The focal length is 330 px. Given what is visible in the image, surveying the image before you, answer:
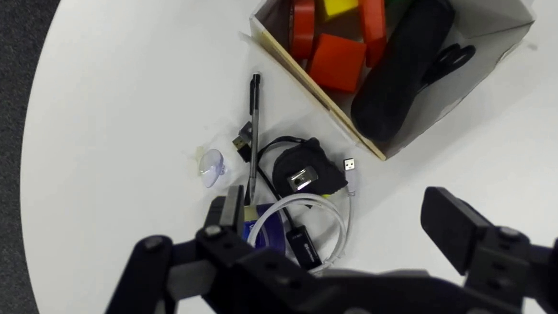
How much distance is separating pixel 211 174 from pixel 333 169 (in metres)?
0.146

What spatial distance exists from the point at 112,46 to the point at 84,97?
0.068 metres

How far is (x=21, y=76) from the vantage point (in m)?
1.048

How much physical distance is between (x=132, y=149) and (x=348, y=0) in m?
0.289

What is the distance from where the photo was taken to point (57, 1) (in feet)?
3.300

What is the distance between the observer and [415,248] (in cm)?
43.1

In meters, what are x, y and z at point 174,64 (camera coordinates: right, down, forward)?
(-0.119, -0.106, 0.370)

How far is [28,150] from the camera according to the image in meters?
0.380

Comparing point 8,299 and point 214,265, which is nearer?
point 214,265

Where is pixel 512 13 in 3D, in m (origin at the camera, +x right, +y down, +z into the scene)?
(0.208, -0.128, 0.300)

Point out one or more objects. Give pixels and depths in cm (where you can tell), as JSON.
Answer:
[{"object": "clear suction cup", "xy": [211, 168]}, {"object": "black tape measure", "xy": [320, 170], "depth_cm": 36.8}, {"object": "black case", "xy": [404, 66], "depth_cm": 30.6}, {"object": "red block", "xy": [338, 62], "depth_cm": 32.8}, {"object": "black adapter", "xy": [303, 247], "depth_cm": 40.8}, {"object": "coiled white USB cable", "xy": [341, 232]}]

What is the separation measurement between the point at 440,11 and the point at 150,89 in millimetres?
323

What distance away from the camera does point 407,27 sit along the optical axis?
1.081ft

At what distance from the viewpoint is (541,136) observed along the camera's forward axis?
40.8 centimetres

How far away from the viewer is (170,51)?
1.203 ft

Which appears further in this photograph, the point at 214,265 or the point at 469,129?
the point at 469,129

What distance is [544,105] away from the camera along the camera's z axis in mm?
401

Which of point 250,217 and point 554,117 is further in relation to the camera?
point 554,117
